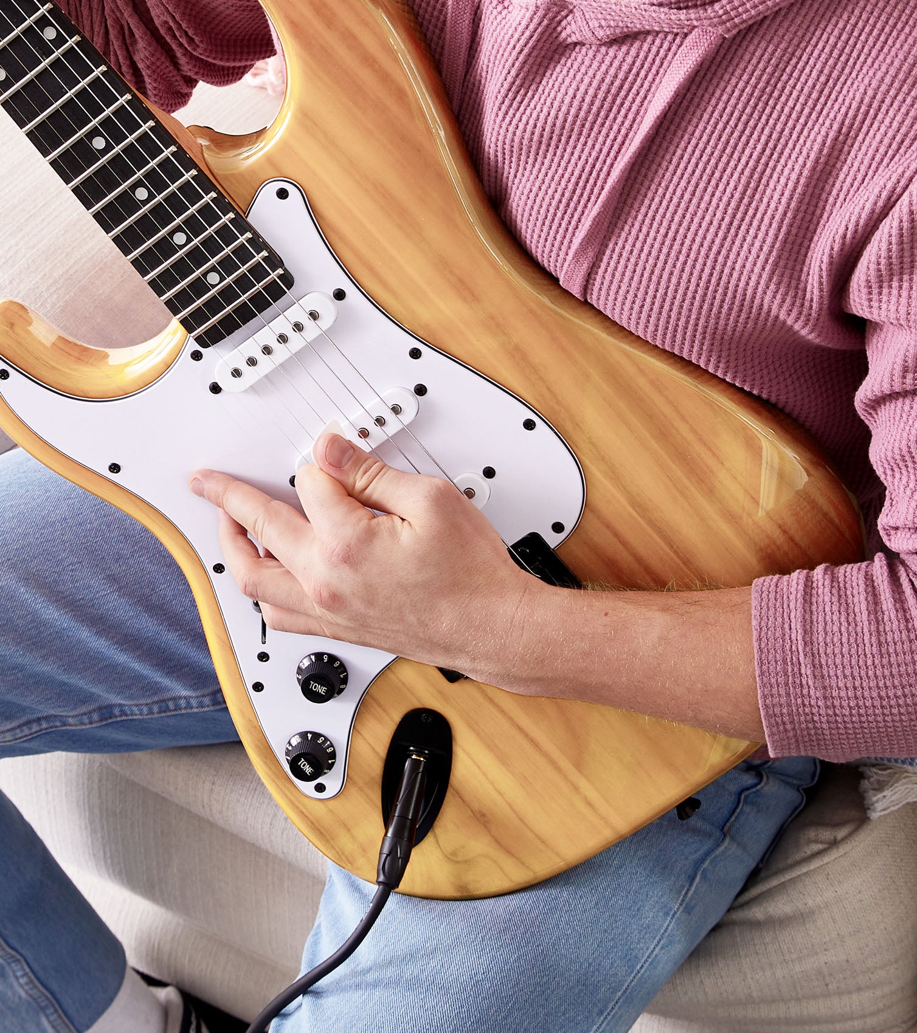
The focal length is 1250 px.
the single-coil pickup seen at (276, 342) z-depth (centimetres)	63.3
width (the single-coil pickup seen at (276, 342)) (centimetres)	2.0
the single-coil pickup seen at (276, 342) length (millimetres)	72
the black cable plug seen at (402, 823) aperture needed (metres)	0.015
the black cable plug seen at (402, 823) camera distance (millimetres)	639
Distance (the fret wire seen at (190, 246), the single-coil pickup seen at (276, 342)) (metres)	0.063
